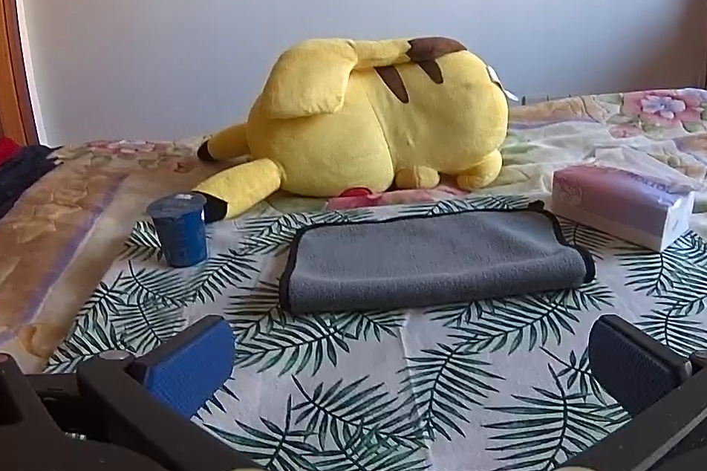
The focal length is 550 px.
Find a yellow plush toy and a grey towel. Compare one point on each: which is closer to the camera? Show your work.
Yellow plush toy: at (341, 115), depth ≈ 74.9 cm
Grey towel: at (469, 255), depth ≈ 55.1 cm
Compare the depths: 55.1 < 74.9
Answer: grey towel
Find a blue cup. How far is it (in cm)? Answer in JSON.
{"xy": [177, 215], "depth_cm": 54.2}
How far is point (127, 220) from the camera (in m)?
0.692
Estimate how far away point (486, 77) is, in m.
0.799
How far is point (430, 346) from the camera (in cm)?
43.7
